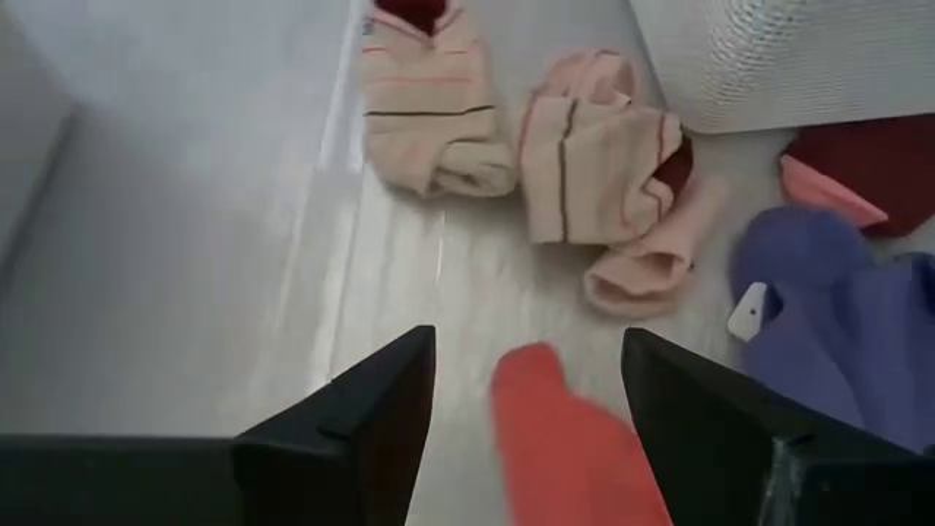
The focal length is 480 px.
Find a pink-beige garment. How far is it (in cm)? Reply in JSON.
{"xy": [436, 148], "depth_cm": 23.9}
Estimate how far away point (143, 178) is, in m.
0.25
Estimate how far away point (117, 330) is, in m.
0.22
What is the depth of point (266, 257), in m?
0.23
